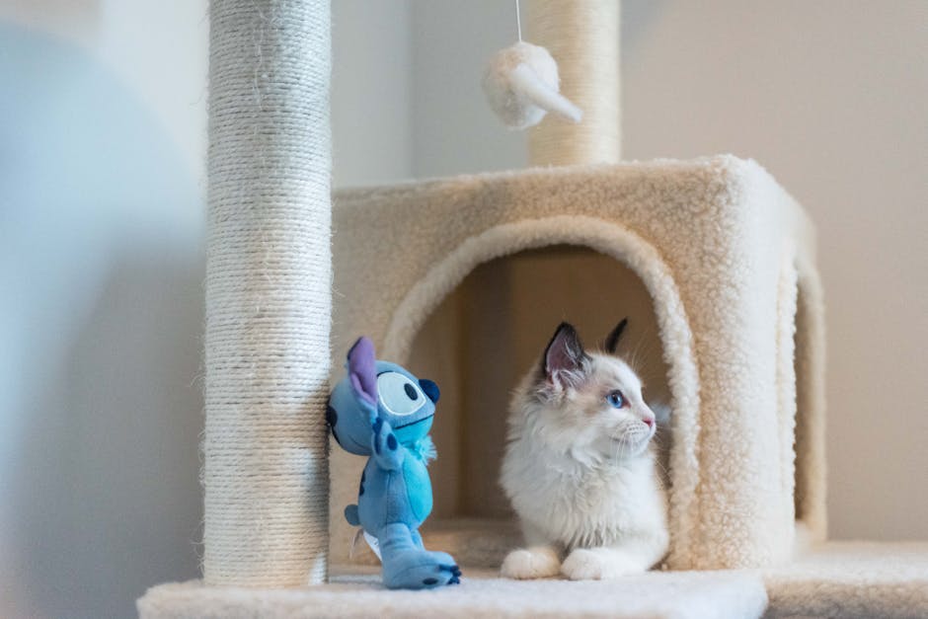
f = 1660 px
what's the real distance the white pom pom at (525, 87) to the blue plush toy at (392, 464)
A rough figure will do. around 1 foot
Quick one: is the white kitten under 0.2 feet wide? no
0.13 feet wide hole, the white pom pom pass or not no
